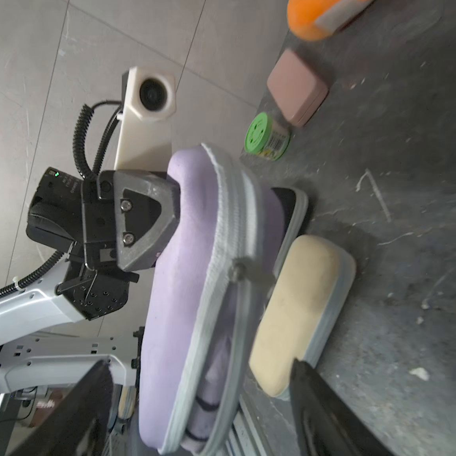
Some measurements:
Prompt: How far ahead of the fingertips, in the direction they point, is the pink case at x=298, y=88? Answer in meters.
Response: The pink case at x=298, y=88: 0.41 meters.

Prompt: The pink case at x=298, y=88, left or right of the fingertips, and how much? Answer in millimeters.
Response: 148 millimeters to the right.

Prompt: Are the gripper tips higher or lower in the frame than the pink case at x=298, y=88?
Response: In the frame, the gripper tips appear lower than the pink case at x=298, y=88.

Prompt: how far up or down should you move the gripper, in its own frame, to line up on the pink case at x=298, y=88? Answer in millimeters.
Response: You'd move 77 millimeters up.

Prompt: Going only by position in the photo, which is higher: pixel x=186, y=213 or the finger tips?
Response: Pixel x=186, y=213 is higher in the photo.

